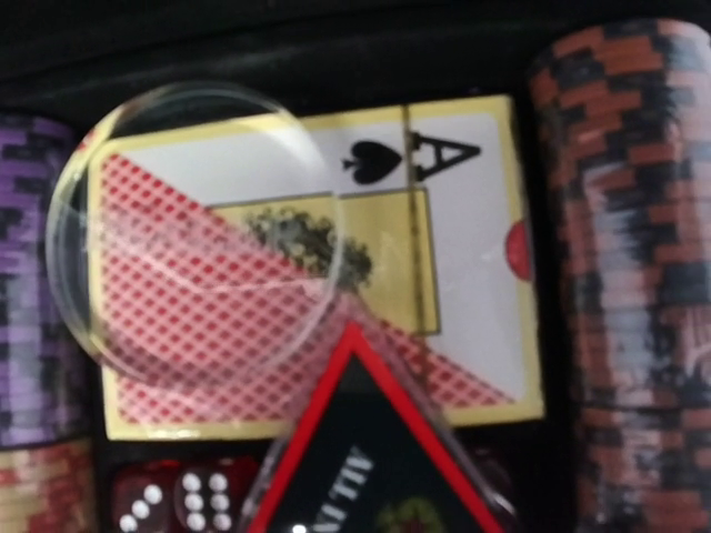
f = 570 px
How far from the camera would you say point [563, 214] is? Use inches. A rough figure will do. 4 inches
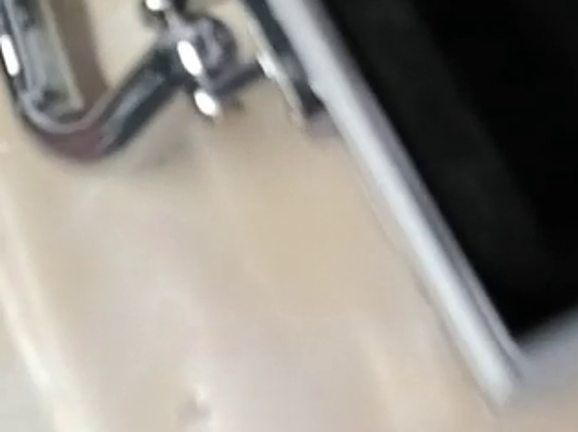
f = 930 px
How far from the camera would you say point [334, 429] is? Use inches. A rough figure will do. 5 inches
